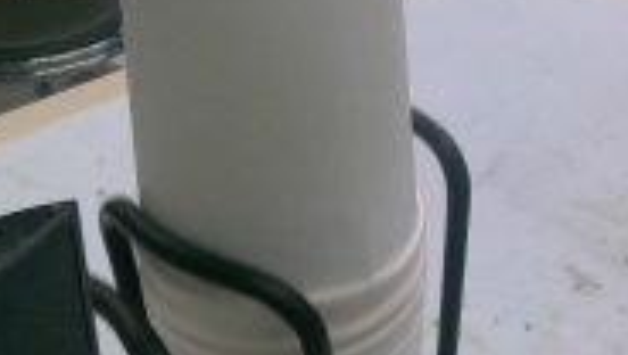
The actual distance between the point at (226, 244) and the point at (5, 247) is close to 81 millimetres.
The point at (598, 117) is at a depth of 477 millimetres.
The point at (189, 196) sits 156 millimetres from the camera.
The point at (1, 322) appears at a camera distance of 73 millimetres.
A string stretched from the point at (1, 322) to the point at (571, 281) would measure 310 millimetres.
Of the pair the point at (295, 151) and the point at (5, 247), the one farther out is the point at (295, 151).
As far as I can tell, the point at (226, 244) is 157 millimetres from the camera.
The actual distance between the point at (598, 117) and the point at (295, 151) is close to 382 millimetres.
